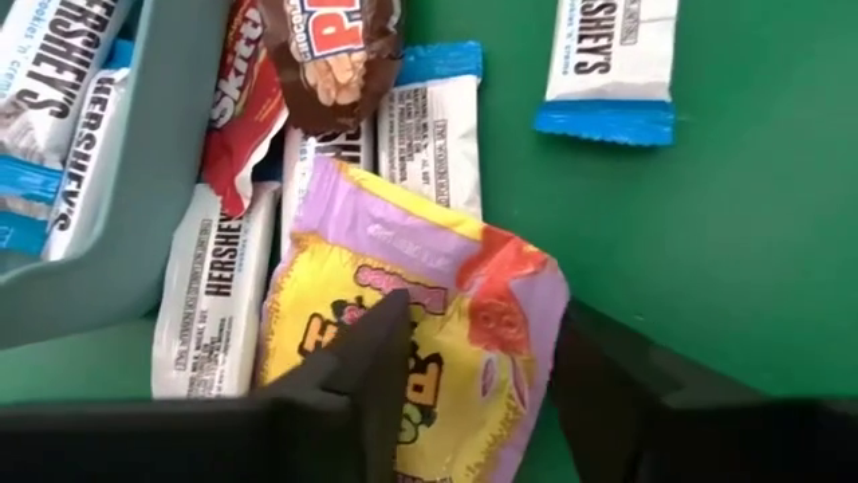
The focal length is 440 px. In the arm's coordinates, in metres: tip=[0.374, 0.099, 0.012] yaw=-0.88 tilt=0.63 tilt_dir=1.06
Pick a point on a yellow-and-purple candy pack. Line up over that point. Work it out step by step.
Yellow-and-purple candy pack: pixel (459, 336)
Spot straight below the gripper: (468, 315)
Gap right in the picture ≈ -0.001 m
Gap up in the picture ≈ -0.006 m
Picture right, in the arm's axes = (cos(yaw), sin(yaw)) = (cos(-0.88), sin(-0.88)) = (0.637, -0.771)
Picture up, in the arm's axes = (-sin(yaw), cos(yaw)) = (0.771, 0.637)
Move = gap right × picture right + gap up × picture up = -0.001 × (0.637, -0.771) + (-0.006) × (0.771, 0.637) = (-0.005, -0.003) m
Goal = tip + move = (0.374, 0.099) + (-0.005, -0.003) = (0.369, 0.096) m
Distance to move = √((-0.005)² + (-0.003)²) = 0.006 m
Lined up before moving (within 0.02 m)? 0.006 < 0.02, so yes
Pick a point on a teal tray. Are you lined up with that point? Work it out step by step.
Teal tray: pixel (121, 230)
Spot straight below the gripper: (468, 315)
Gap right in the picture ≈ -0.089 m
Gap up in the picture ≈ 0.021 m
Picture right, in the arm's axes = (cos(yaw), sin(yaw)) = (cos(-0.88), sin(-0.88)) = (0.637, -0.771)
Picture up, in the arm's axes = (-sin(yaw), cos(yaw)) = (0.771, 0.637)
Move = gap right × picture right + gap up × picture up = -0.089 × (0.637, -0.771) + 0.021 × (0.771, 0.637) = (-0.041, 0.082) m
Goal = tip + move = (0.374, 0.099) + (-0.041, 0.082) = (0.333, 0.181) m
Distance to move = √((-0.041)² + 0.082²) = 0.092 m
Lined up (within 0.02 m)? 0.092 ≥ 0.02, so no
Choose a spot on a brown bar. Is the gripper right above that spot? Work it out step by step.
Brown bar: pixel (329, 48)
Spot straight below the gripper: (468, 315)
Gap right in the picture ≈ -0.030 m
Gap up in the picture ≈ 0.064 m
Picture right, in the arm's axes = (cos(yaw), sin(yaw)) = (cos(-0.88), sin(-0.88)) = (0.637, -0.771)
Picture up, in the arm's axes = (-sin(yaw), cos(yaw)) = (0.771, 0.637)
Move = gap right × picture right + gap up × picture up = -0.030 × (0.637, -0.771) + 0.064 × (0.771, 0.637) = (0.030, 0.064) m
Goal = tip + move = (0.374, 0.099) + (0.030, 0.064) = (0.404, 0.163) m
Distance to move = √(0.030² + 0.064²) = 0.071 m
Lined up (within 0.02 m)? 0.071 ≥ 0.02, so no
